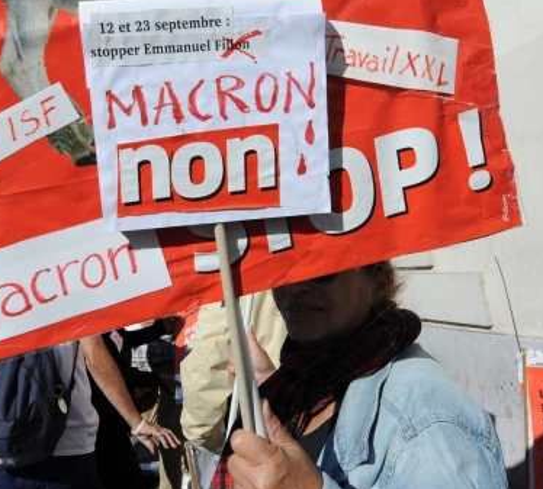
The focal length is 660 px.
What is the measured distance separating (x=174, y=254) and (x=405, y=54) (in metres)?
0.67

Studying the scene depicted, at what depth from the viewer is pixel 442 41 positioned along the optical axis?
1.50 metres

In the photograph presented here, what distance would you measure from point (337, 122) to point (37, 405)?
7.45ft

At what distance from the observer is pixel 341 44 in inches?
55.6

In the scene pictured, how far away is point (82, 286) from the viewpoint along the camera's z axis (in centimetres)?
133

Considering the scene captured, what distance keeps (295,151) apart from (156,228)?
0.33 m

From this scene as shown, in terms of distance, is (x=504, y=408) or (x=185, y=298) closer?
(x=185, y=298)

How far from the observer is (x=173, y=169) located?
133 centimetres

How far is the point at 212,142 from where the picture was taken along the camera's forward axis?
1340 mm

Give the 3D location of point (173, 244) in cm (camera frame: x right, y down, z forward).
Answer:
(-21, 0, 137)

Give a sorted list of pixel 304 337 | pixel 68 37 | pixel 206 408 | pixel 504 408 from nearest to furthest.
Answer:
pixel 68 37 < pixel 304 337 < pixel 206 408 < pixel 504 408

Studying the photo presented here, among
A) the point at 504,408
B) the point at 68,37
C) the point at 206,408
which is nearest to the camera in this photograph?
the point at 68,37

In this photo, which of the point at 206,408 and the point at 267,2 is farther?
the point at 206,408

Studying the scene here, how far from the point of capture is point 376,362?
1569 mm

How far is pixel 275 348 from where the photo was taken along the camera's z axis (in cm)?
306

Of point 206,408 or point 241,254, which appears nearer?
point 241,254

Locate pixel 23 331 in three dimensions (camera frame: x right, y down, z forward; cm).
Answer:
(-50, 18, 131)

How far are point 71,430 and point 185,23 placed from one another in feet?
8.37

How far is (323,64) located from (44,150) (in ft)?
1.96

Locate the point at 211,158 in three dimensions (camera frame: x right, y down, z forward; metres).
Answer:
(-0.12, -0.18, 1.34)

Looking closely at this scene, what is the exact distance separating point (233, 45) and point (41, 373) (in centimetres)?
230

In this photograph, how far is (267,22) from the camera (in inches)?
51.8

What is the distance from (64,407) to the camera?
10.3 feet
